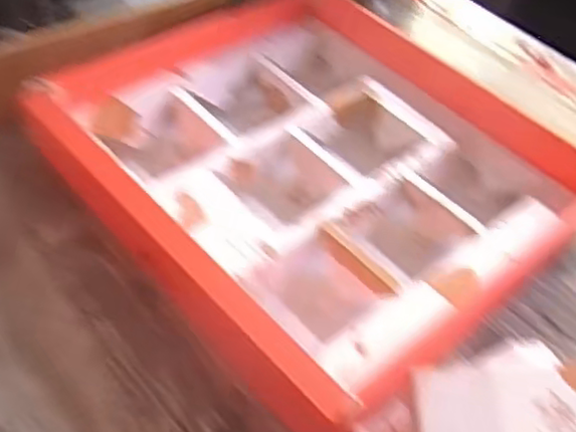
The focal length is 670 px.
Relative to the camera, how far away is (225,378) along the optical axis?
46.7 cm

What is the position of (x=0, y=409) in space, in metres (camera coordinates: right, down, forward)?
(-0.192, 0.130, 0.442)

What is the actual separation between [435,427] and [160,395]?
0.188 m

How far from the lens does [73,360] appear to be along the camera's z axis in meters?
0.469

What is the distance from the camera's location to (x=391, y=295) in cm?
49.0

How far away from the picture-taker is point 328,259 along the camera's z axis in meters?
0.527

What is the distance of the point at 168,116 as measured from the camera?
2.024 ft

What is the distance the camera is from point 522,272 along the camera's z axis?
530mm

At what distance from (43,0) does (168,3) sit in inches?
4.93

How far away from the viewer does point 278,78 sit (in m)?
0.635

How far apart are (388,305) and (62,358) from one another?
9.26 inches

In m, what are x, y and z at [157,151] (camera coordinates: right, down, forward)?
(-0.118, -0.058, 0.603)

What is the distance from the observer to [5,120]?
0.593m

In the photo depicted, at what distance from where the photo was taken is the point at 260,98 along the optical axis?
663mm

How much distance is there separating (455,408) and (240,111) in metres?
0.362

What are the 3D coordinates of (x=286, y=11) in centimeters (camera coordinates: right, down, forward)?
(-0.1, -21.0, 69.1)

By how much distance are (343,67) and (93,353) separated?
379 mm

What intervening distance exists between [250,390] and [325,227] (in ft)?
0.462
